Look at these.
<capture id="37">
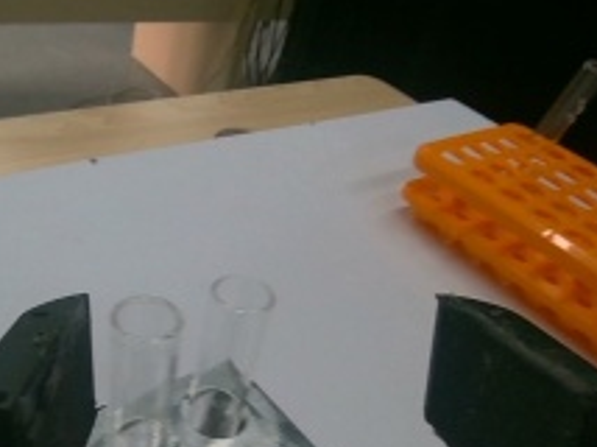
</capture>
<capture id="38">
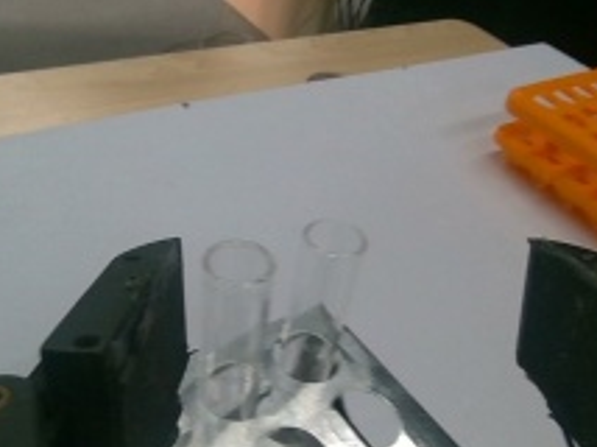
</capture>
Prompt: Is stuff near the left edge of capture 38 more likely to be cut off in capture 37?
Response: Yes.

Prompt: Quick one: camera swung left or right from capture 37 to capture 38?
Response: Left.

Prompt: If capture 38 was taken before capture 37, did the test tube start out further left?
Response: No.

